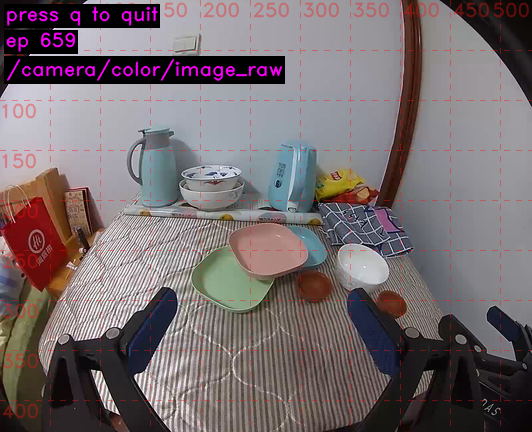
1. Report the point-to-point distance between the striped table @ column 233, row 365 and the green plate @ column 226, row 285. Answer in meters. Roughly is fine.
0.16 m
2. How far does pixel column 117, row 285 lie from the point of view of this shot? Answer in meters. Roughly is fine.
0.33 m
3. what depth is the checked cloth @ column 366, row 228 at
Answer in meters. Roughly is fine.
0.53 m
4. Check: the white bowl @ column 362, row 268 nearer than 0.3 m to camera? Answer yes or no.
no
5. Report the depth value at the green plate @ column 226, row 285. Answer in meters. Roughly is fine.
0.37 m
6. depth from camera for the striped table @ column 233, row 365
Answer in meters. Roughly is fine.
0.25 m
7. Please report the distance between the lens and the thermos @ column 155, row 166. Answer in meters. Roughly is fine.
0.51 m
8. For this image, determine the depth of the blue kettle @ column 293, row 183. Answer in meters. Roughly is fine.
0.54 m
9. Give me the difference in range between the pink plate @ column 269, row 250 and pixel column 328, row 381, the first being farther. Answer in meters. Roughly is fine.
0.19 m
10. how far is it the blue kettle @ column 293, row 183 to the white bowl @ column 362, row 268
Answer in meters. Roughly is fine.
0.29 m
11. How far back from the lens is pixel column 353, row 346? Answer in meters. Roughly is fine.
0.29 m
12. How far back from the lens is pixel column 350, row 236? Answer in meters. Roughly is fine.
0.47 m
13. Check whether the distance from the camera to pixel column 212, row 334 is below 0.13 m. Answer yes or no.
no
